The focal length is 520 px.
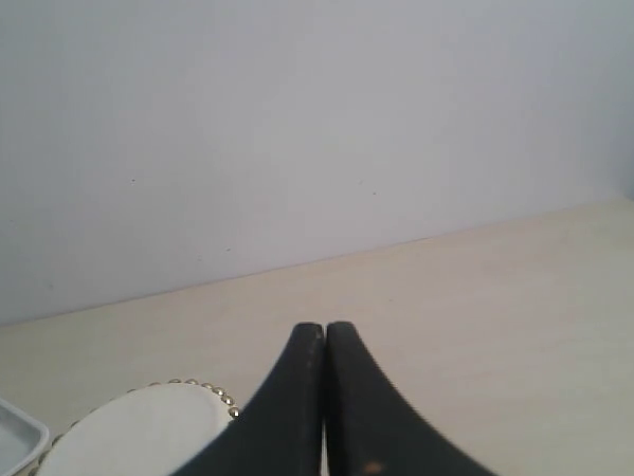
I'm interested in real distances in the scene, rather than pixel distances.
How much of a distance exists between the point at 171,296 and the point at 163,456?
1.442 feet

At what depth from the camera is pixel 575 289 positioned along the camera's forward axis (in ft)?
1.76

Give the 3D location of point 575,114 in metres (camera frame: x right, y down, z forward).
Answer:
(0.312, -0.149, 0.628)

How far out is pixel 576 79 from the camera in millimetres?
607

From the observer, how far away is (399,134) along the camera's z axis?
0.62 meters

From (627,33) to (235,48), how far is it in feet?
1.45

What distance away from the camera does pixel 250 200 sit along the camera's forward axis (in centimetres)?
65.1

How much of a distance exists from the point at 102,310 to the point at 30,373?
0.421 ft

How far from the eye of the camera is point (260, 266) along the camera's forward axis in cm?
69.9

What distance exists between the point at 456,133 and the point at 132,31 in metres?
0.38

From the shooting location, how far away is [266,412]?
8.1 cm

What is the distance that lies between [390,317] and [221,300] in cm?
22.4

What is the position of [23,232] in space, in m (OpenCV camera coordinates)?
(-0.361, -0.008, 0.651)

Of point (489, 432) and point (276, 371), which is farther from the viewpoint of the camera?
point (489, 432)

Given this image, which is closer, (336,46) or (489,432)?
(489,432)

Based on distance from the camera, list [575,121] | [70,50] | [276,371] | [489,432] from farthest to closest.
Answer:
[575,121], [70,50], [489,432], [276,371]

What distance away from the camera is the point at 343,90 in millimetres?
593

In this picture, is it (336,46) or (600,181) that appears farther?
(600,181)

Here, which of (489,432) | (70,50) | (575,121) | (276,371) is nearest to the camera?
(276,371)

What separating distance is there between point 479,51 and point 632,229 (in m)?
0.28

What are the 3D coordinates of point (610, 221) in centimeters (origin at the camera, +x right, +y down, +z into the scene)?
(36.6, -2.1, 65.4)

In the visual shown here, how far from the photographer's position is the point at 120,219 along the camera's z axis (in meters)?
0.65

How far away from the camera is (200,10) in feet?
1.78
